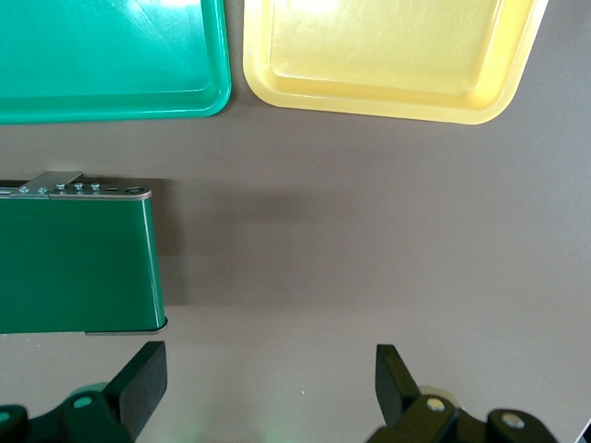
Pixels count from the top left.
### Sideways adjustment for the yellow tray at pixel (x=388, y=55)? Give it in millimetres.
right: 101

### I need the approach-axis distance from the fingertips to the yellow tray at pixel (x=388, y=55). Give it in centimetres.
20.6

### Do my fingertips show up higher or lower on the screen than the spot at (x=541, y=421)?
higher

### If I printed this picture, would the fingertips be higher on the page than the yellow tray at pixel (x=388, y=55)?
no

